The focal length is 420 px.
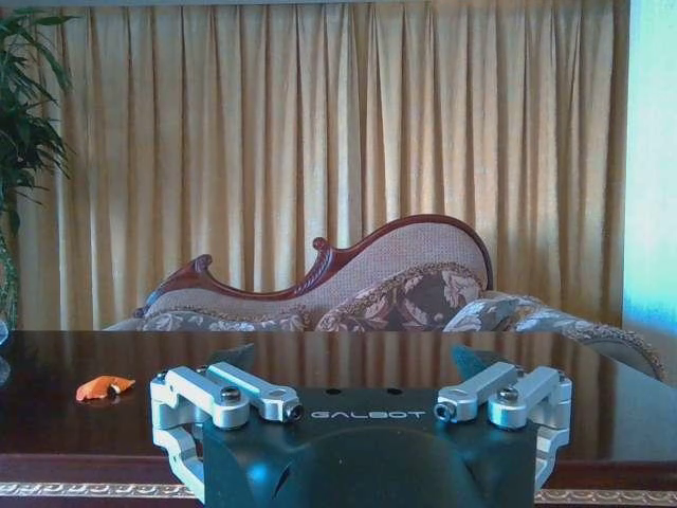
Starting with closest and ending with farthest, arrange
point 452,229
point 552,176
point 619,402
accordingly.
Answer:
point 619,402, point 452,229, point 552,176

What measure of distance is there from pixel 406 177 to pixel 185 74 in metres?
1.465

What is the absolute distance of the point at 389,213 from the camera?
8.223 ft

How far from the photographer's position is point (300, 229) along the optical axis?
2509mm

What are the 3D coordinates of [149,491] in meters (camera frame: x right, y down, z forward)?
(-0.168, 0.214, 0.372)

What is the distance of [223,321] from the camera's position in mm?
1777

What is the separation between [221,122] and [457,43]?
148.6 cm

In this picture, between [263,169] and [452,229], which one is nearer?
[452,229]

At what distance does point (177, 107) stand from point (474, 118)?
1787 mm

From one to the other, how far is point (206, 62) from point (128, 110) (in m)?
0.555

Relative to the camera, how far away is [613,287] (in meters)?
2.489

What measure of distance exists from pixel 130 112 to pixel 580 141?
2.718 meters

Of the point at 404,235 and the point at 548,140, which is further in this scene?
the point at 548,140

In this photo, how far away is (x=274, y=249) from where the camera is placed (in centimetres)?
252.0

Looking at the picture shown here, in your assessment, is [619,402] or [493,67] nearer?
[619,402]

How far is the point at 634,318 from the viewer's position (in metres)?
1.998

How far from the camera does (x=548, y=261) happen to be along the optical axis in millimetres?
2459

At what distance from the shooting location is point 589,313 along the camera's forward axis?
2.481 metres

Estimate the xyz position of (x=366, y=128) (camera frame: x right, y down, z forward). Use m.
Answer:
(0.194, -0.772, 2.498)

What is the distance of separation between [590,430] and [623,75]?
2.750 m

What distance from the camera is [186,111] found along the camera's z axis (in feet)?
8.138

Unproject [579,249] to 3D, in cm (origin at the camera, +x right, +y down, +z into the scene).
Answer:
(148.9, -4.4, 250.3)

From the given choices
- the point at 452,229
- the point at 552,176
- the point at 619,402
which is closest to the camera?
the point at 619,402
